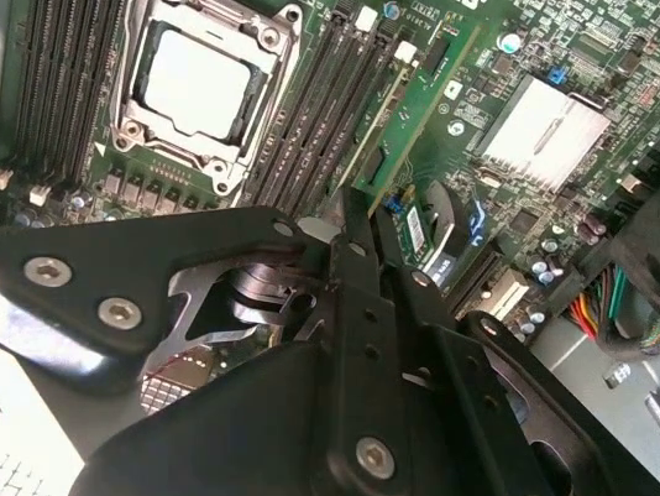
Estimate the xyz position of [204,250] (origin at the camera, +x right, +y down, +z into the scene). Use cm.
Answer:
(-2.5, 0.0, 9.7)

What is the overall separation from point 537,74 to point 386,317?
0.590 feet

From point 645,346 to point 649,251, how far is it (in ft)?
0.139

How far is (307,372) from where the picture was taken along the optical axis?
85 mm

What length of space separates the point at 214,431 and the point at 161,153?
21.4 centimetres

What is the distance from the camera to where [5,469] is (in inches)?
8.53

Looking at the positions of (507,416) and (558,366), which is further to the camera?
(558,366)

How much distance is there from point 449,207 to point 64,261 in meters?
0.160

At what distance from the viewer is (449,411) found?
8.7 cm

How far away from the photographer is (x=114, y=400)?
7.2 centimetres

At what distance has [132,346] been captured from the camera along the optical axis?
70mm

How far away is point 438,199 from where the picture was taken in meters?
0.219

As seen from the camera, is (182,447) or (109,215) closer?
(182,447)

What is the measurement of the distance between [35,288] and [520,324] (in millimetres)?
277

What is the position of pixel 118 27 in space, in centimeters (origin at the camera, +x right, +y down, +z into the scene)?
(-9.8, -10.2, 22.2)

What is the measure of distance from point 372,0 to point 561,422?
18.5cm

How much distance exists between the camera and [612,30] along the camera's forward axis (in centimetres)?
21.5

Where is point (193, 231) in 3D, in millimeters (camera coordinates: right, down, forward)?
(-28, -3, 100)

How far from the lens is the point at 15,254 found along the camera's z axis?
7.3 centimetres

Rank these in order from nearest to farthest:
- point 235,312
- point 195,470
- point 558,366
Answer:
point 195,470
point 235,312
point 558,366

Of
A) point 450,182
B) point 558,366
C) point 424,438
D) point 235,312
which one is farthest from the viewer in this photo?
point 558,366

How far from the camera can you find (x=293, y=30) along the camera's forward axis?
8.63 inches

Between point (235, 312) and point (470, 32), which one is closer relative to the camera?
point (235, 312)
